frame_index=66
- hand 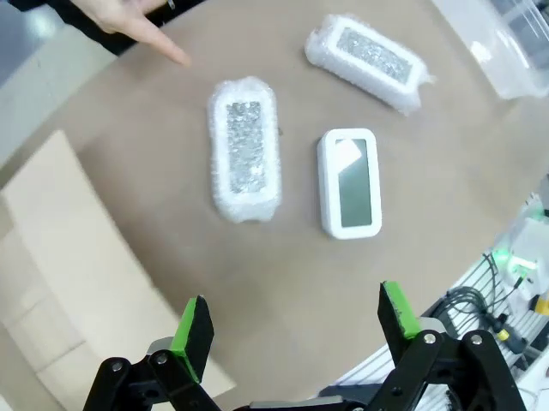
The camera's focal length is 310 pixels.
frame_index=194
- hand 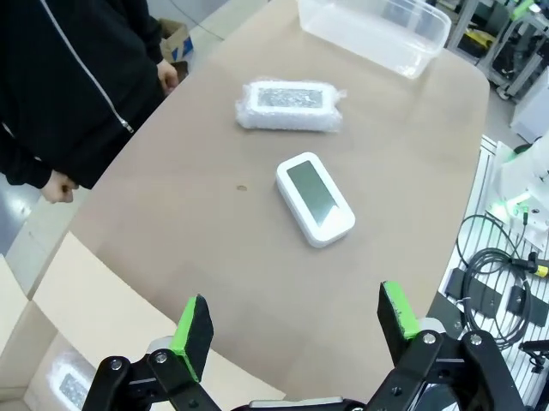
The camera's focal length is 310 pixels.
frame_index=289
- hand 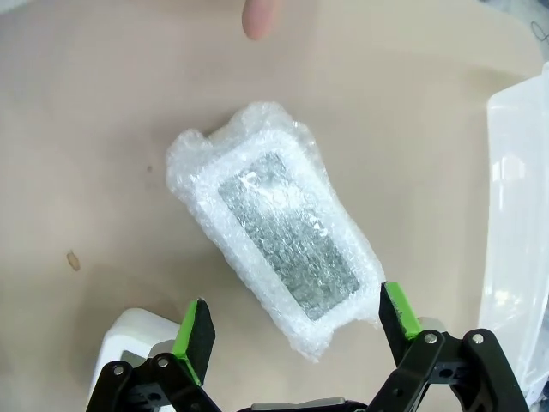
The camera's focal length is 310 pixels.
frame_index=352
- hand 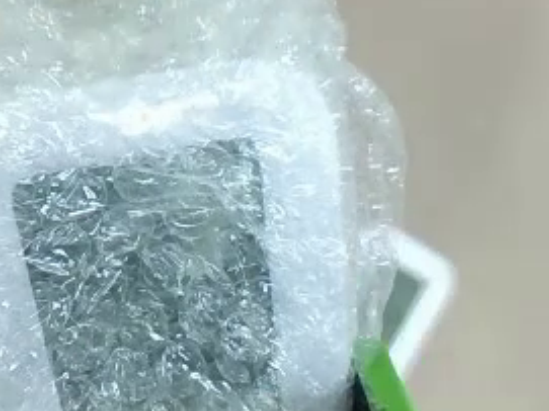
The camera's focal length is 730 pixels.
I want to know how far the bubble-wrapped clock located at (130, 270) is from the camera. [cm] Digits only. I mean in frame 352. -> 11.0
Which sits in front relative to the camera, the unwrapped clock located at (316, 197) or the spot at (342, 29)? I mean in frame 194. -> unwrapped clock located at (316, 197)
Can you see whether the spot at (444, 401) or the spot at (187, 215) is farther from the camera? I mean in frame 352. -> spot at (444, 401)
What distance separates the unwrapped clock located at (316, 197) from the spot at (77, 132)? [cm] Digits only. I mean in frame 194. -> 45.6
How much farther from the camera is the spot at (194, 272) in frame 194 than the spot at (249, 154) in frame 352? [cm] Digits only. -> 34.3
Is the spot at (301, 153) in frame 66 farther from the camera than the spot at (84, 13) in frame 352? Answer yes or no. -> yes
